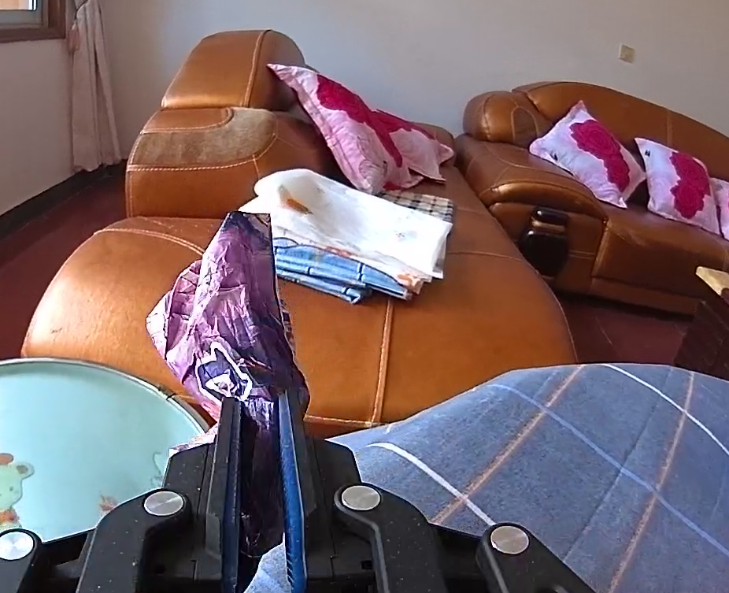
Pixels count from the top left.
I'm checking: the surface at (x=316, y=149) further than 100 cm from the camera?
yes
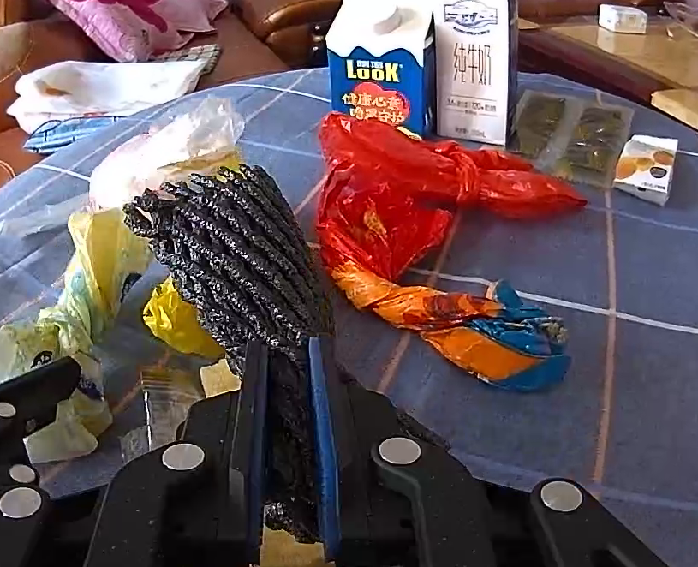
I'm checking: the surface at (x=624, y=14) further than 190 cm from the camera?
no
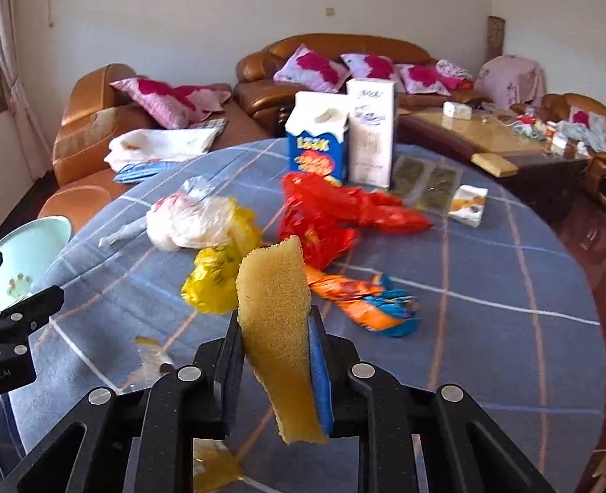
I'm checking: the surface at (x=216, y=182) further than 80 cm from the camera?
no
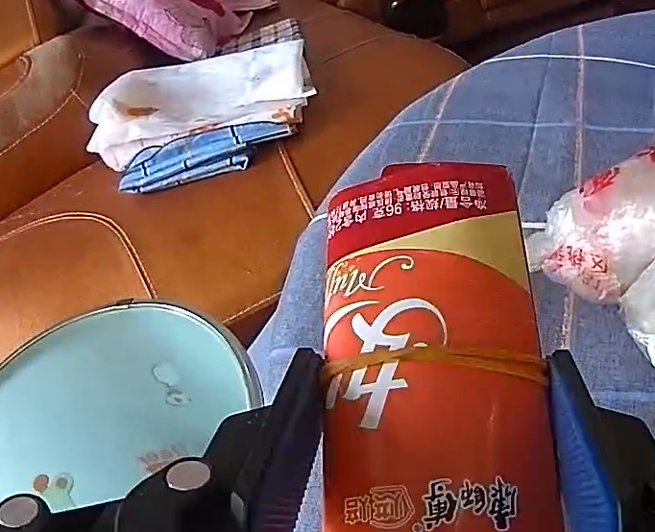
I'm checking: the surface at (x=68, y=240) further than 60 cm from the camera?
yes
